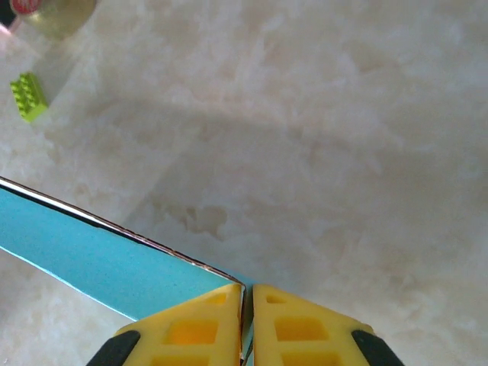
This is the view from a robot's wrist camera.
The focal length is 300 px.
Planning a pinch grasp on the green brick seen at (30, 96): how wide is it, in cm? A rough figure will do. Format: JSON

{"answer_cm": 3}

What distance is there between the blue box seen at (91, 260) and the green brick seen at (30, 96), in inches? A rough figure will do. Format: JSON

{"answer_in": 13}

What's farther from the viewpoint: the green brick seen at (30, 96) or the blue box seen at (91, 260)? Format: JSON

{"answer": "green brick"}

